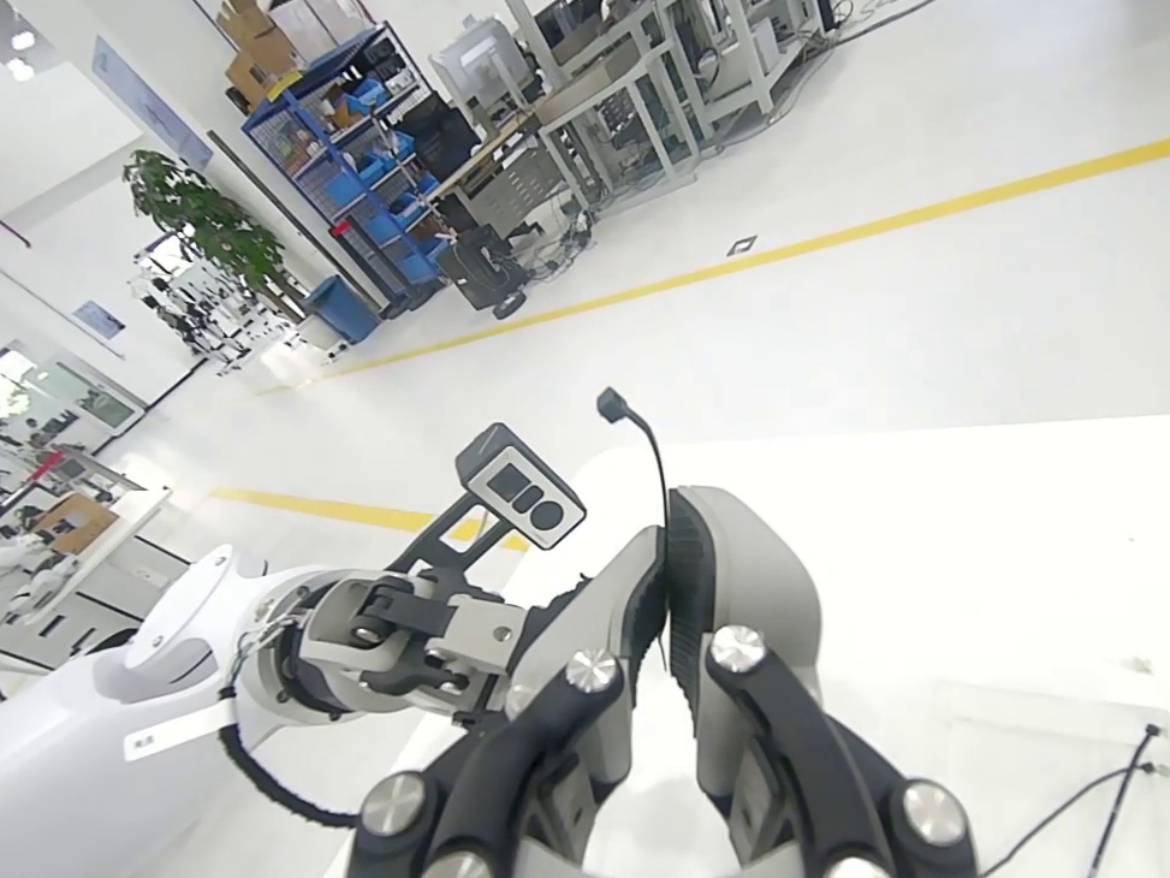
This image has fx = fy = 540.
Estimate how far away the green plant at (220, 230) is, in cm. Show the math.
True size ≈ 54.3 cm
Edges: (200, 256), (240, 205)
Size in the image = √((240 - 200)² + (256 - 205)²) = 65 px
Distance = focal length · true size / size in the image = 540 · 54.3 / 65 = 451.1 cm
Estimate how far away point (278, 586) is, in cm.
26.1
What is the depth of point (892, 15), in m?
3.32
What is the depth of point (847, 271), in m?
1.95
